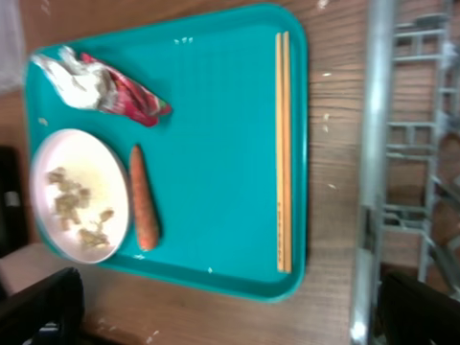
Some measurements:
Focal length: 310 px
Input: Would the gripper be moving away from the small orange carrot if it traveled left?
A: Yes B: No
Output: B
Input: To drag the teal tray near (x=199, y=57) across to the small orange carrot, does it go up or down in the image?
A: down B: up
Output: A
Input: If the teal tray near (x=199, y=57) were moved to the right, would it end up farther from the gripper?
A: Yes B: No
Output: B
